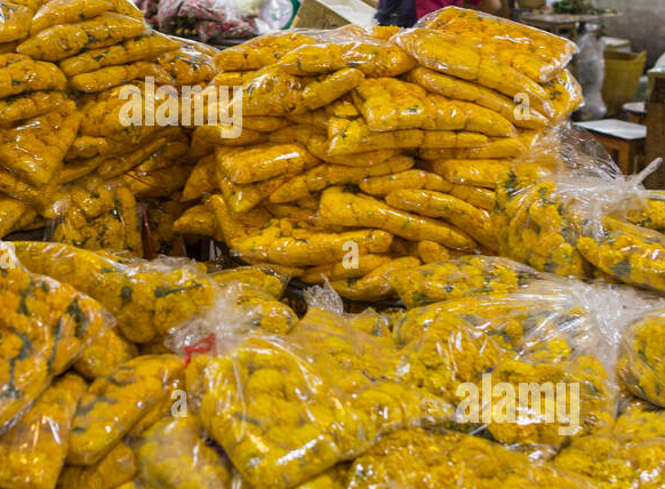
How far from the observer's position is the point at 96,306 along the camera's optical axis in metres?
1.62

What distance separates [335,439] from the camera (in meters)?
1.45

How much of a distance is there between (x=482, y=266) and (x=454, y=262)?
0.08 m

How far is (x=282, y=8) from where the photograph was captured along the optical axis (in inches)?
234

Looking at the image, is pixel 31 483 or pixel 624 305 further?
pixel 624 305

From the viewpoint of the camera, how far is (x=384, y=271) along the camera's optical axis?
2.26 meters

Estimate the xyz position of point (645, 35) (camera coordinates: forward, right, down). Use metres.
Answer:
(10.19, 2.93, -1.99)

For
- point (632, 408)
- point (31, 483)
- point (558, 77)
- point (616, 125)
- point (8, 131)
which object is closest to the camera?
point (31, 483)

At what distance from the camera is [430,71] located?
2344mm

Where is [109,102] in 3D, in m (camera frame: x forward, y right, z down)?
(2.26, -0.50, -0.32)

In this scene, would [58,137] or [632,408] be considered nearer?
[632,408]

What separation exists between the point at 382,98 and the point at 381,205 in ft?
0.76

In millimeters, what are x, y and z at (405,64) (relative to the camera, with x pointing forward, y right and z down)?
(2346, 161, -406)

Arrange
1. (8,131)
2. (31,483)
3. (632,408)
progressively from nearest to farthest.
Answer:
(31,483) → (632,408) → (8,131)

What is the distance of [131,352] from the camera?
1.72m

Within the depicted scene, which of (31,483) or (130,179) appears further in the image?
(130,179)

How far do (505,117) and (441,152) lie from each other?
0.53 ft

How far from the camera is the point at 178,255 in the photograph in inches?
102

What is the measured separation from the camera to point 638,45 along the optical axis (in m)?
10.2

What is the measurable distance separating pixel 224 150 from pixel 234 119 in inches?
3.3

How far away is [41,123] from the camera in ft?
7.08

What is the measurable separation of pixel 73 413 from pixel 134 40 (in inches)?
45.4

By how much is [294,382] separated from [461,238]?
35.8 inches
